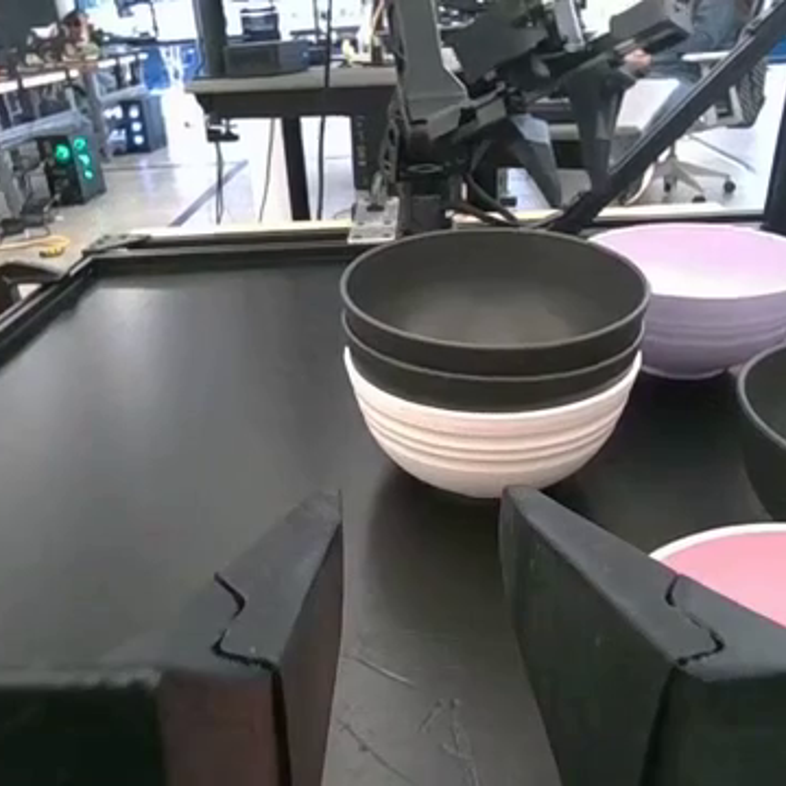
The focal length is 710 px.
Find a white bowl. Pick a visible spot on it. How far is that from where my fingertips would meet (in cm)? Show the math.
Where the fingertips would meet: at (424, 523), depth ≈ 11.0 cm
White bowl: at (485, 426), depth ≈ 30.6 cm
Forward = object depth − fingertip depth = 30.6 − 11.0 = 19.6 cm
Right of the fingertips ≈ 4.5 cm
Down from the fingertips ≈ -0.7 cm
Straight-line distance = √(forward² + right² + down²) = √(19.6² + 4.5² + (-0.7)²) = 20.1 cm
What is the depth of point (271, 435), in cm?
44.7
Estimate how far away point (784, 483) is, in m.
0.275
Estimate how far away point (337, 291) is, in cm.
66.3
